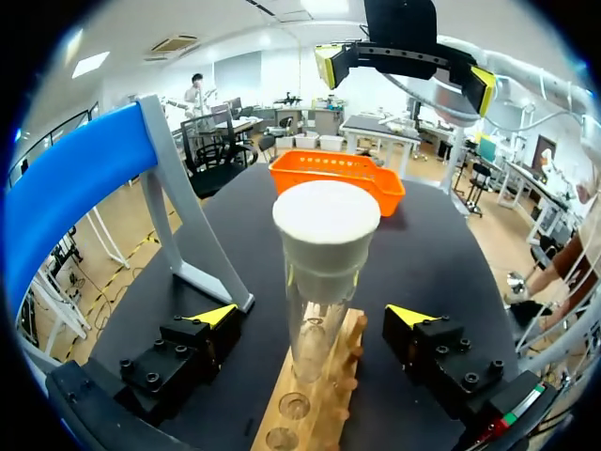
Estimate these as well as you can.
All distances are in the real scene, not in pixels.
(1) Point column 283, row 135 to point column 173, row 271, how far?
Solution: about 2406 mm
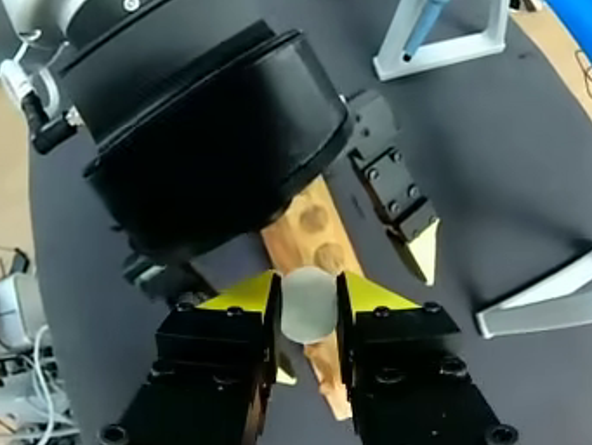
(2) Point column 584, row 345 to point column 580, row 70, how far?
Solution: about 1416 mm
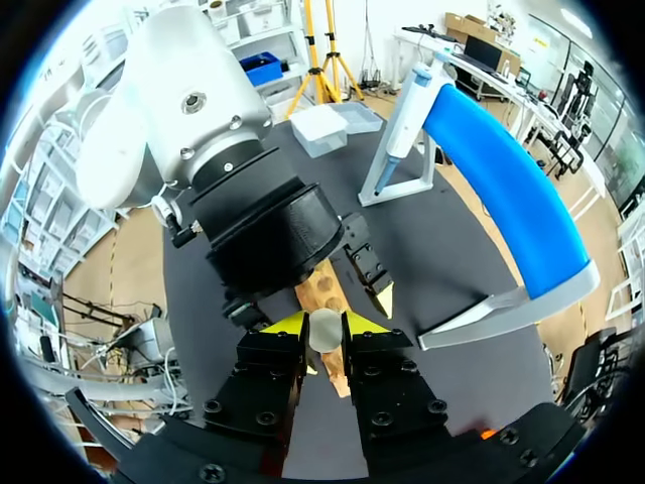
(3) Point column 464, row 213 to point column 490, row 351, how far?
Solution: about 282 mm
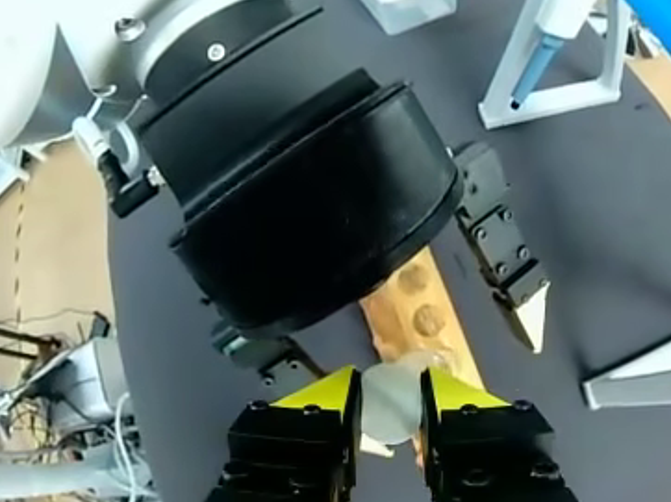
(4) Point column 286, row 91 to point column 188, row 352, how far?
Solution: about 346 mm
